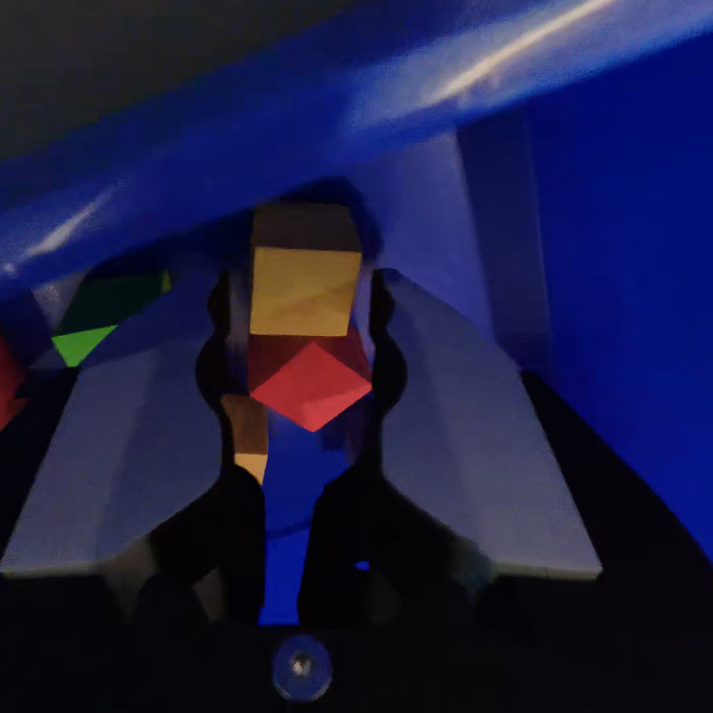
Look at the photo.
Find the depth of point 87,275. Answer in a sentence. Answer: The depth of point 87,275 is 0.137 meters.
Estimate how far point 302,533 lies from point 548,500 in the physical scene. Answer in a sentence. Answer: The direct distance between point 548,500 and point 302,533 works out to 0.177 meters.
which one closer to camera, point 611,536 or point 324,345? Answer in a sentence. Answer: Of point 611,536 and point 324,345, the one in front from the camera's view is point 611,536.
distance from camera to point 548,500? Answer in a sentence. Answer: Point 548,500 lies at roughly 0.076 meters from the camera.
